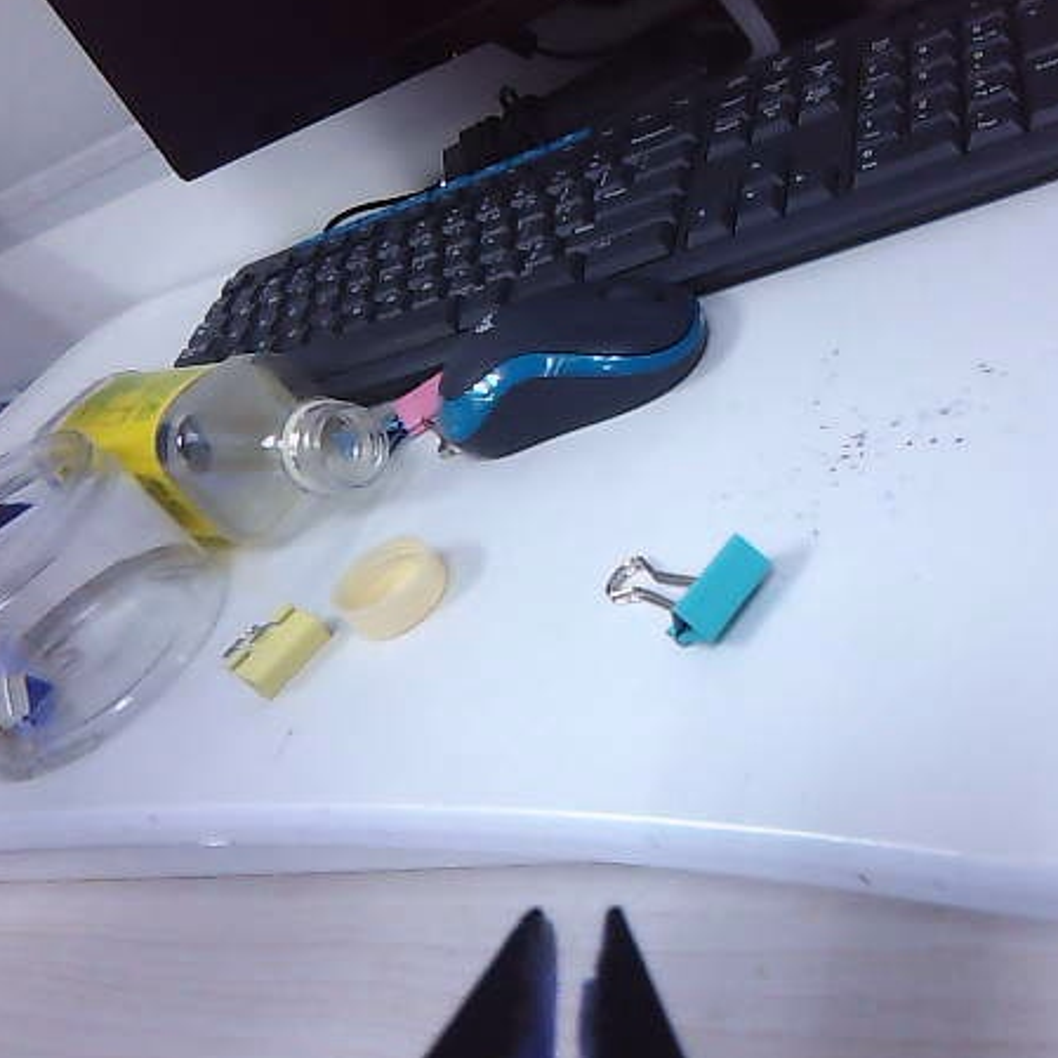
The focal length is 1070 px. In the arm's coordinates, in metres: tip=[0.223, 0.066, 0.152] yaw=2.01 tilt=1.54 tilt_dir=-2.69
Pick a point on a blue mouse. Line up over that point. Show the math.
Blue mouse: pixel (571, 356)
Where the gripper would land: below the picture
Gap right in the picture ≈ -0.055 m
Gap up in the picture ≈ 0.250 m
Picture right, in the arm's axes = (cos(yaw), sin(yaw)) = (cos(2.01), sin(2.01)) = (-0.425, 0.905)
Picture up, in the arm's axes = (-sin(yaw), cos(yaw)) = (-0.905, -0.425)
Move = gap right × picture right + gap up × picture up = -0.055 × (-0.425, 0.905) + 0.250 × (-0.905, -0.425) = (-0.203, -0.156) m
New position = tip + move = (0.223, 0.066) + (-0.203, -0.156) = (0.020, -0.090) m
Distance to move = √((-0.203)² + (-0.156)²) = 0.256 m
Already lined up (within 0.02 m)? 0.256 ≥ 0.02, so no
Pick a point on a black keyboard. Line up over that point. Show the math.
Black keyboard: pixel (948, 102)
Where the gripper would land: below the picture
Gap right in the picture ≈ 0.083 m
Gap up in the picture ≈ 0.317 m
Picture right, in the arm's axes = (cos(yaw), sin(yaw)) = (cos(2.01), sin(2.01)) = (-0.425, 0.905)
Picture up, in the arm's axes = (-sin(yaw), cos(yaw)) = (-0.905, -0.425)
Move = gap right × picture right + gap up × picture up = 0.083 × (-0.425, 0.905) + 0.317 × (-0.905, -0.425) = (-0.322, -0.060) m
New position = tip + move = (0.223, 0.066) + (-0.322, -0.060) = (-0.099, 0.006) m
Distance to move = √((-0.322)² + (-0.060)²) = 0.328 m
Already lined up (within 0.02 m)? 0.328 ≥ 0.02, so no
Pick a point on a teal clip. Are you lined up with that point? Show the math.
Teal clip: pixel (703, 613)
Where the gripper would land: below the picture
Gap right in the picture ≈ -0.019 m
Gap up in the picture ≈ 0.131 m
Picture right, in the arm's axes = (cos(yaw), sin(yaw)) = (cos(2.01), sin(2.01)) = (-0.425, 0.905)
Picture up, in the arm's axes = (-sin(yaw), cos(yaw)) = (-0.905, -0.425)
Move = gap right × picture right + gap up × picture up = -0.019 × (-0.425, 0.905) + 0.131 × (-0.905, -0.425) = (-0.110, -0.073) m
New position = tip + move = (0.223, 0.066) + (-0.110, -0.073) = (0.113, -0.007) m
Distance to move = √((-0.110)² + (-0.073)²) = 0.132 m
Lined up (within 0.02 m)? 0.132 ≥ 0.02, so no
